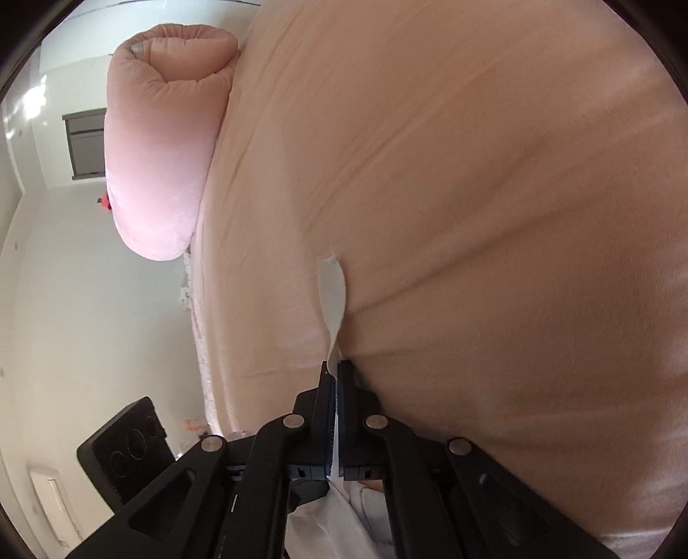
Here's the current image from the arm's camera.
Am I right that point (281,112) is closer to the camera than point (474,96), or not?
no
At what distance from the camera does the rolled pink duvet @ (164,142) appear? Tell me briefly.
The rolled pink duvet @ (164,142) sits about 0.457m away.
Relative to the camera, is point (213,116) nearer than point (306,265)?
no
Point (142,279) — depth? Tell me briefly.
About 1.906m from the camera.
